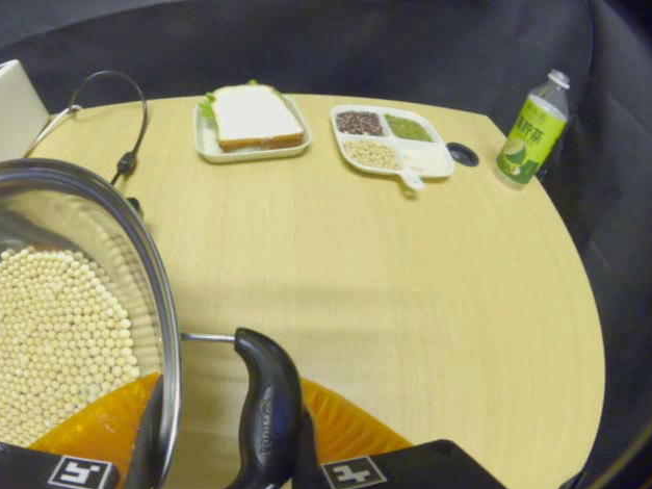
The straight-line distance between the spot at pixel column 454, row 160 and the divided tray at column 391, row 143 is 11.3 cm.
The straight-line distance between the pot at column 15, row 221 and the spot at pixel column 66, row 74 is 54.5 cm.
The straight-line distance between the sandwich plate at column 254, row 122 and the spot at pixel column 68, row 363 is 37.3 cm.
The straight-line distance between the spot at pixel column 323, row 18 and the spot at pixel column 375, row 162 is 36.2 cm.
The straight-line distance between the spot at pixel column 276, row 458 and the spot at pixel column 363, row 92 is 72.1 cm.
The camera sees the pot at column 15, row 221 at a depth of 15.5 cm.
